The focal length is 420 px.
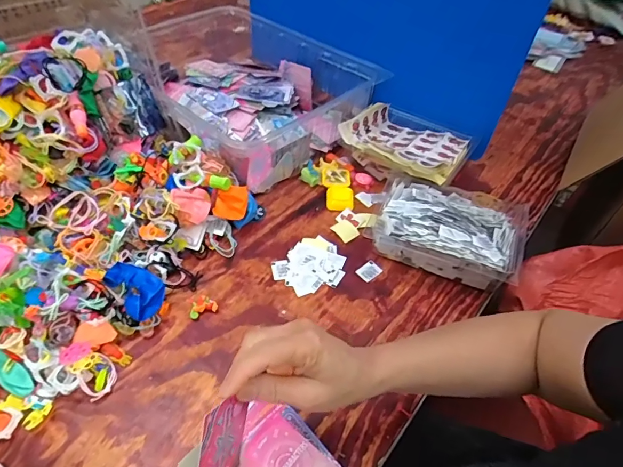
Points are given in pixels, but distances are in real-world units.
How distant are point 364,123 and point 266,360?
54.3cm

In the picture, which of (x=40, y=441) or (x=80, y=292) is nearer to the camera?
(x=40, y=441)

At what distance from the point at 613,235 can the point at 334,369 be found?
59.5 centimetres

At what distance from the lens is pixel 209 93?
0.79 metres

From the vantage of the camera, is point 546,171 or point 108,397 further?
point 546,171

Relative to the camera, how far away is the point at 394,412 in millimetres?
468

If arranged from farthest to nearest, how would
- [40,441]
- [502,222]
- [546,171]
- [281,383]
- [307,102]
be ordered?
[307,102], [546,171], [502,222], [40,441], [281,383]

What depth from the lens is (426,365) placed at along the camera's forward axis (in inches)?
14.70

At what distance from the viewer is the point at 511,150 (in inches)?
31.96

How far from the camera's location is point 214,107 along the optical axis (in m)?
0.77

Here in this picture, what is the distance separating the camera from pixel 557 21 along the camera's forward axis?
3.918 ft

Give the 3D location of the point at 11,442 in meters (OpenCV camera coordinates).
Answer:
(-0.309, 0.215, 0.431)

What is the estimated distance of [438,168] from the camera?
652mm

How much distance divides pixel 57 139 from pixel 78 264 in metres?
0.18

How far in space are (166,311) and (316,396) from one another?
28.9 centimetres

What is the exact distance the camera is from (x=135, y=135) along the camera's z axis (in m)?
0.64

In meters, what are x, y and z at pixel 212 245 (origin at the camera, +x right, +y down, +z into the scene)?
(-0.145, 0.017, 0.609)

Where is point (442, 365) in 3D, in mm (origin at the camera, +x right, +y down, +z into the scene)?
(118, 119, 378)

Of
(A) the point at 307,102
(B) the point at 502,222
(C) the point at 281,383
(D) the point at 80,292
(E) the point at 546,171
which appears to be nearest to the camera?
(C) the point at 281,383

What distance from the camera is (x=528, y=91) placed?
976 mm

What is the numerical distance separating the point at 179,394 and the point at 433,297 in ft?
1.13

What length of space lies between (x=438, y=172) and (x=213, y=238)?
1.176ft

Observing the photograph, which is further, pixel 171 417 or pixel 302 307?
pixel 302 307
